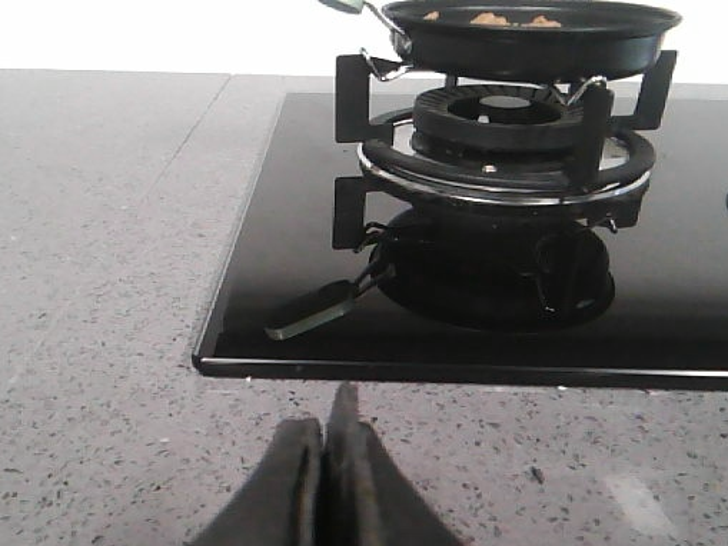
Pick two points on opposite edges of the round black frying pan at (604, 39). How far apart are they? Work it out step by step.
Real span ≈ 13.7 cm
Edge pixels: (394, 41), (661, 41)
Span in pixels = 661 − 394 = 267 px
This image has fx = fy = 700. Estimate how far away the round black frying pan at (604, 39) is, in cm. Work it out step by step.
Depth = focal length × real span ÷ span in pixels = 700 × 13.7 ÷ 267 = 35.9 cm
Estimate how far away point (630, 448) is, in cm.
21.3
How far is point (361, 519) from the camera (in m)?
0.088
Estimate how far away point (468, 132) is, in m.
0.392
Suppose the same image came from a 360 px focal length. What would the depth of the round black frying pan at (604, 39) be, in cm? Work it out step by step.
Depth = focal length × real span ÷ span in pixels = 360 × 13.7 ÷ 267 = 18.5 cm
